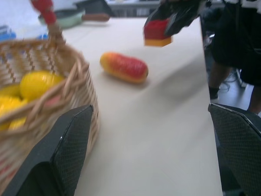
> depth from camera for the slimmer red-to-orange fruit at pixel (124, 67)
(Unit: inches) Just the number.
12.7
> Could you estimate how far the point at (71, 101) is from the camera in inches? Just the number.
5.3
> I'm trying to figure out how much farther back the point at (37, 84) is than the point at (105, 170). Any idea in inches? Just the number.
1.4
